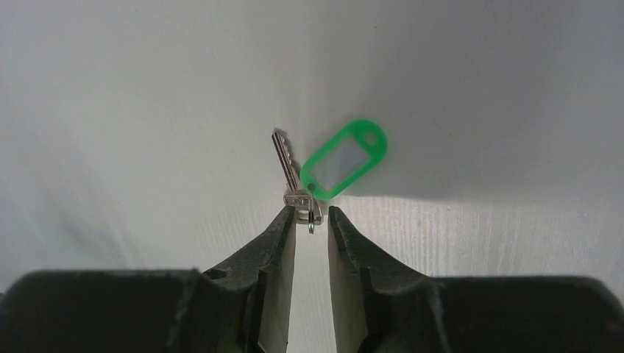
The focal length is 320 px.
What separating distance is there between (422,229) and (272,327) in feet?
0.348

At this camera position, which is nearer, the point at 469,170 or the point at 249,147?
the point at 469,170

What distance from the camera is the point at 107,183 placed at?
25.9 cm

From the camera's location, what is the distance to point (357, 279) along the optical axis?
0.069 metres

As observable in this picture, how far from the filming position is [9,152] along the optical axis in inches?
12.35

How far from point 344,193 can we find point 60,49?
0.212 metres

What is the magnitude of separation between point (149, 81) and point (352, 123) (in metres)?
0.127

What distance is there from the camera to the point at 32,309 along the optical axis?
3.1 cm

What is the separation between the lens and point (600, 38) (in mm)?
94

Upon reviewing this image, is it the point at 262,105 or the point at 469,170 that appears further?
the point at 262,105

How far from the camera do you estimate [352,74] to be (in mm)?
132

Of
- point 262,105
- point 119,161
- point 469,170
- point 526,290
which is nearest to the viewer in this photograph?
point 526,290

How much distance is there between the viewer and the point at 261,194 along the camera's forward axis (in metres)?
0.186

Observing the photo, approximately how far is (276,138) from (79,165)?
0.683ft

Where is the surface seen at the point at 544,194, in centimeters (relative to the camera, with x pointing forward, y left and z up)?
(12.0, -8.8, -0.7)

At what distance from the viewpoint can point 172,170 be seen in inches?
8.39

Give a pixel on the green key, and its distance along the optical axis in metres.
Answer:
[339, 162], 0.150 metres

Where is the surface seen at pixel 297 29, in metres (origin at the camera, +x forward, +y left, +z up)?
(0.133, 0.007, 0.063)
